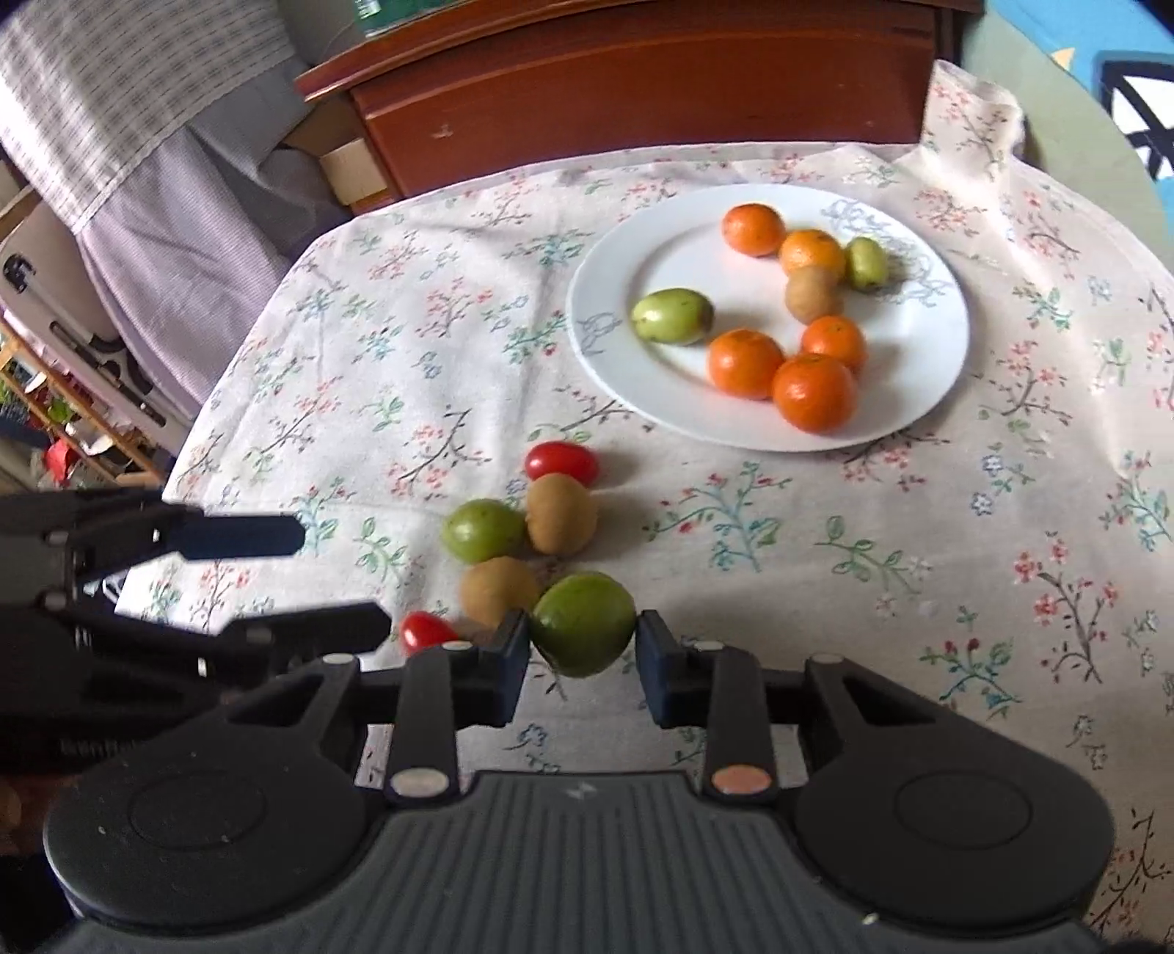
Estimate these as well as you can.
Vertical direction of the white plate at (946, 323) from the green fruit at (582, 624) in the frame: up
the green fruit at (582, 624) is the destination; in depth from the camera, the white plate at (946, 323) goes closer
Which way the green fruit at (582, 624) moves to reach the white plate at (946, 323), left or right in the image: right.
